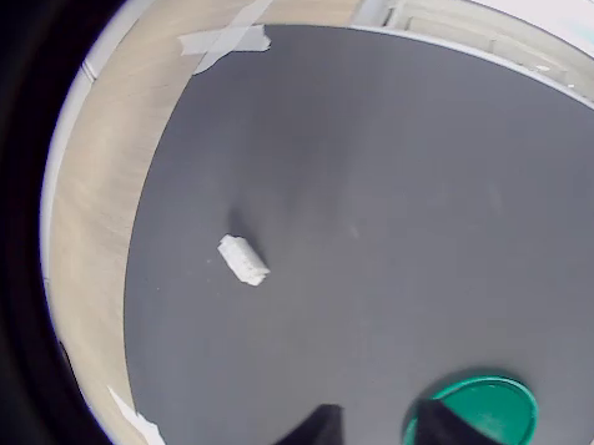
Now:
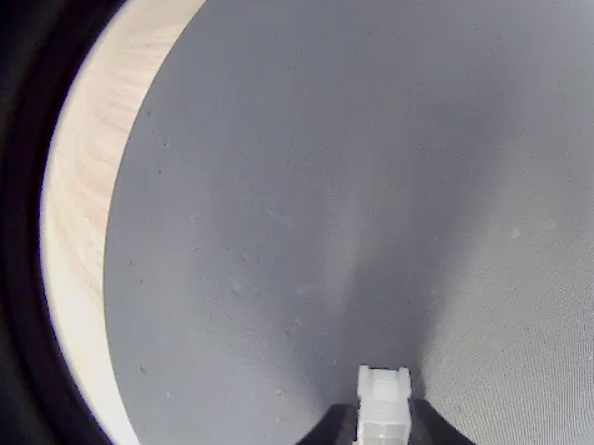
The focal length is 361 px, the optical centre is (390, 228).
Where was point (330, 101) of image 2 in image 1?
[229, 140]
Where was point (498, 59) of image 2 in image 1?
[290, 107]
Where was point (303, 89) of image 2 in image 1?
[220, 137]
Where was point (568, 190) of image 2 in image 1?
[319, 152]
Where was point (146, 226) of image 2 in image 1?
[161, 199]
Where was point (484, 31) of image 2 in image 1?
[287, 96]
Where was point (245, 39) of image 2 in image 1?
[200, 118]
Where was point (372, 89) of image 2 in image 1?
[242, 133]
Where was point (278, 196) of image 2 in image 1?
[212, 176]
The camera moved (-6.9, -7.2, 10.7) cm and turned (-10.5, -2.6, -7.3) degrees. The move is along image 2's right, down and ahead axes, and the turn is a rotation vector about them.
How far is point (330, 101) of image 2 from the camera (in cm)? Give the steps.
Match in image 1: (229, 140)
Lens distortion: too large to triangulate
Estimated depth ≈ 7.7 cm
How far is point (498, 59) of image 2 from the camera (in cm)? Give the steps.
Match in image 1: (290, 107)
Lens distortion: too large to triangulate
Estimated depth ≈ 7.7 cm
